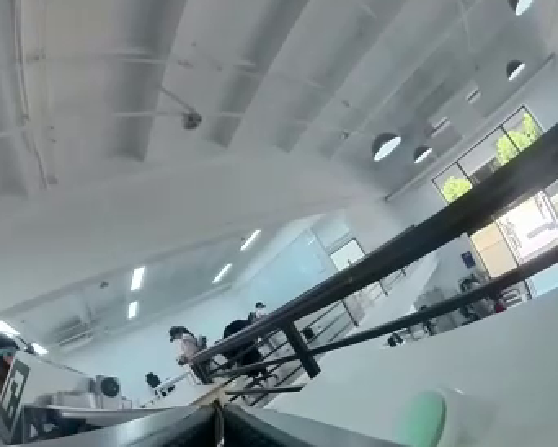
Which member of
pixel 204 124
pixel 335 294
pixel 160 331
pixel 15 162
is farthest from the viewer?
pixel 160 331

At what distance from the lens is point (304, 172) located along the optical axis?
5542 millimetres

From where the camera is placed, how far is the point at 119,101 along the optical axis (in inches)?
95.30

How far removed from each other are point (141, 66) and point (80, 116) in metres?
0.843

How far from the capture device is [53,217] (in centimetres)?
213.3

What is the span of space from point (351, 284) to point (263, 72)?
11.609 feet

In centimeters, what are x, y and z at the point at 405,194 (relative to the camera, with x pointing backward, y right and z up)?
(-776.0, 390.5, 98.9)

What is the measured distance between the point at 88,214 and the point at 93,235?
28.0cm

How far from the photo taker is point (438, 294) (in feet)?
22.194

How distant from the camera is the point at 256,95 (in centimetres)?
381.7

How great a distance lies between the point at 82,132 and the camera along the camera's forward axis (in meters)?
2.312

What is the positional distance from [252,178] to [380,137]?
2.192 m

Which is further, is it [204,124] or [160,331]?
[160,331]

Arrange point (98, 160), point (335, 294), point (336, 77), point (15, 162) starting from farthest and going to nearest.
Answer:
point (336, 77), point (98, 160), point (15, 162), point (335, 294)

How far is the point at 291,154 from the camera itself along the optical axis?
216.83 inches

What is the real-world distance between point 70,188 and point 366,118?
5.846 meters

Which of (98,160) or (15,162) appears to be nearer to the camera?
(15,162)

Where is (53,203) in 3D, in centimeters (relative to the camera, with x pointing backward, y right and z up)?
(-218.9, -255.3, 40.4)

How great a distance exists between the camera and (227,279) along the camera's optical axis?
653.6cm

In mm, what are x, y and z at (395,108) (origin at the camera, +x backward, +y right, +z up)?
(-6064, 2879, 2872)

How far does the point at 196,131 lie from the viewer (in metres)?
3.740

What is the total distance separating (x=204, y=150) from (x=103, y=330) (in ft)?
16.449

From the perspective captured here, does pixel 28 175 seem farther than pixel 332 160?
No
